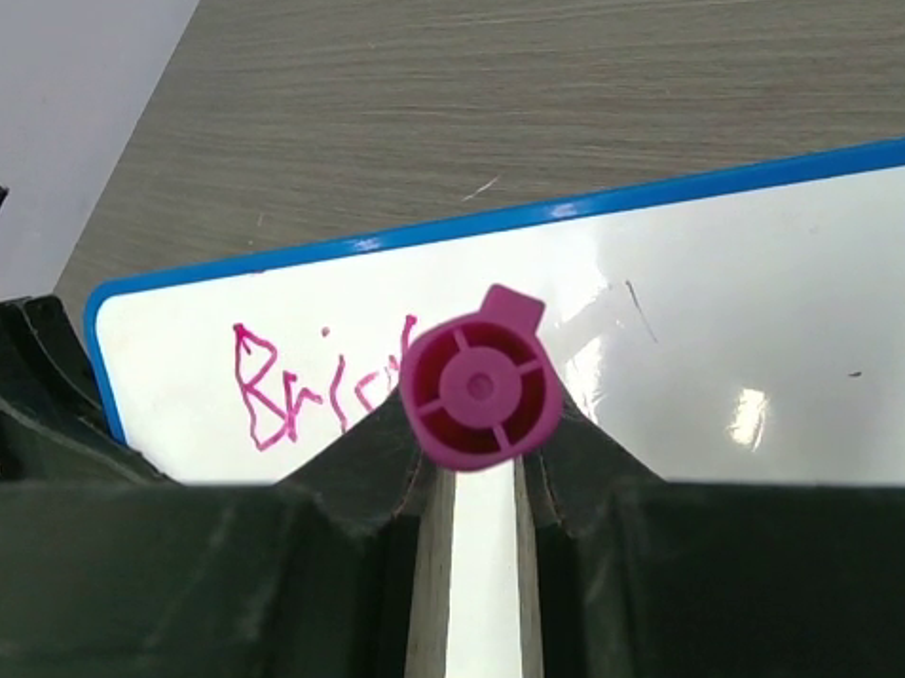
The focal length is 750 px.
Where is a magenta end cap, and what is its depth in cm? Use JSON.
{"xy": [482, 395], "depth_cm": 8.2}
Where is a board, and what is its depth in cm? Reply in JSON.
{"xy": [820, 316], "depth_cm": 17.3}
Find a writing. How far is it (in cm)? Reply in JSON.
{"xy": [276, 405], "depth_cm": 24.6}
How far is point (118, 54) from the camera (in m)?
0.693
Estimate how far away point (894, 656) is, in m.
0.030
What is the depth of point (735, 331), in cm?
18.2
